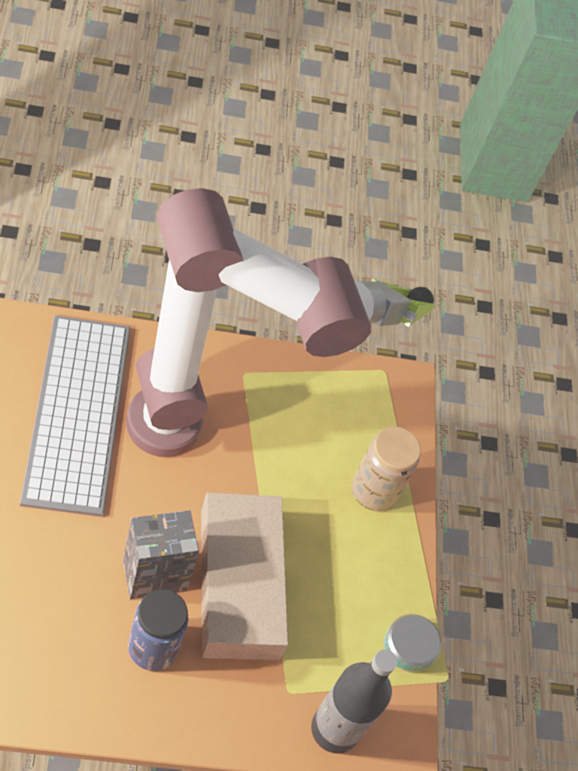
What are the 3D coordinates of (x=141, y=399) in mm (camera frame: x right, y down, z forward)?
(-242, 23, 2127)

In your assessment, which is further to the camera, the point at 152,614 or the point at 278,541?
the point at 278,541

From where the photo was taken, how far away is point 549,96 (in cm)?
315.7

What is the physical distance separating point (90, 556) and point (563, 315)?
5.611 feet

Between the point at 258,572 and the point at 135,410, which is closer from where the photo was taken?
the point at 258,572

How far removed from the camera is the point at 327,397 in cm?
223.6

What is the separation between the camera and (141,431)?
2.096 meters

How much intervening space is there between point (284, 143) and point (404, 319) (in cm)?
161.3

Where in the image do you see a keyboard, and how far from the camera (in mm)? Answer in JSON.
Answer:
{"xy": [76, 417], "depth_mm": 2111}

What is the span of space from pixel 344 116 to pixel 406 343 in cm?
73.6

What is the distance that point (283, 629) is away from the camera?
1.931 meters

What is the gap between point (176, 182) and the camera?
130.06 inches

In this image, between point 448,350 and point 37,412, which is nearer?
point 37,412

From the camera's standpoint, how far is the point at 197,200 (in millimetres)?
1701

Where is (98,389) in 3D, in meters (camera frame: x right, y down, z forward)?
(-0.315, 0.007, 2.142)

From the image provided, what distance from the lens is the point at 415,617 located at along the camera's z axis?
79.36 inches

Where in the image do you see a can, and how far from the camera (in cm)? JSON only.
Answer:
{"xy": [413, 642], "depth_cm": 199.4}

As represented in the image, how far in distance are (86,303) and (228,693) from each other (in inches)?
53.45

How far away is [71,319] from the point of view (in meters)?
2.207
